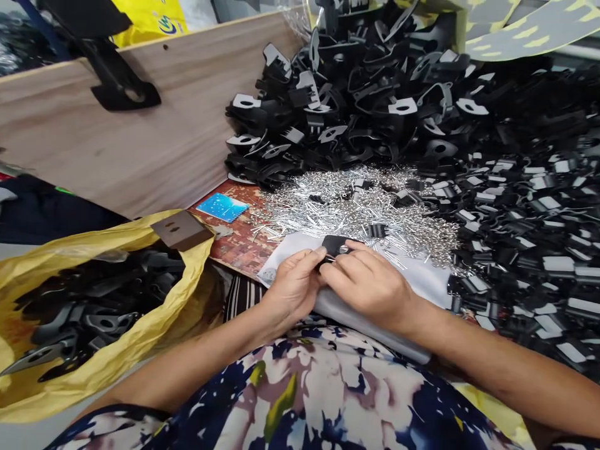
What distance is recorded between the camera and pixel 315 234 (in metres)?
0.410

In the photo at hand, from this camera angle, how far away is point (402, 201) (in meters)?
0.409

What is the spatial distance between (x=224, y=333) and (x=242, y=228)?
0.867 ft

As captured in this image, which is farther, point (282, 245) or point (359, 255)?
point (282, 245)

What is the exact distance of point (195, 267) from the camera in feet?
1.262

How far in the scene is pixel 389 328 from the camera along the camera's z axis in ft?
0.697

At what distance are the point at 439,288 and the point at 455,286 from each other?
0.097 feet

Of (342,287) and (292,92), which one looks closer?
(342,287)

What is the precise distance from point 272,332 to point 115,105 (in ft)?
1.442

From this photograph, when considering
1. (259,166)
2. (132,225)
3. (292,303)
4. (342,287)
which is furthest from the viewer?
(259,166)

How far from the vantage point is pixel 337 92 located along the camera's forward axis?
1.253 ft

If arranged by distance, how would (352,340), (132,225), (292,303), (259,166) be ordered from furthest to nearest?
(259,166) > (132,225) > (352,340) > (292,303)

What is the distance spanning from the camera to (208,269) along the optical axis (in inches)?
20.62

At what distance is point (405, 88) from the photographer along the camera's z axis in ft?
1.220

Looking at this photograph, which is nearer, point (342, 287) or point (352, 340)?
point (342, 287)

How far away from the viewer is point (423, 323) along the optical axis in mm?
204

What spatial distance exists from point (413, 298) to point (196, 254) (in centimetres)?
38.8

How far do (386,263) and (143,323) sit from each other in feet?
1.337

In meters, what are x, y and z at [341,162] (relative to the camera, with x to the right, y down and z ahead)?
(0.105, -0.210, 0.484)

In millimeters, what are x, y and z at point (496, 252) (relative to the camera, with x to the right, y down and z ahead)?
(392, 73, 360)

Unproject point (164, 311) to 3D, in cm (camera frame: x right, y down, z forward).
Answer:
(-21.8, 18.6, 34.1)

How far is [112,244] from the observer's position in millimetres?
411

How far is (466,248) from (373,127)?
15.83 inches
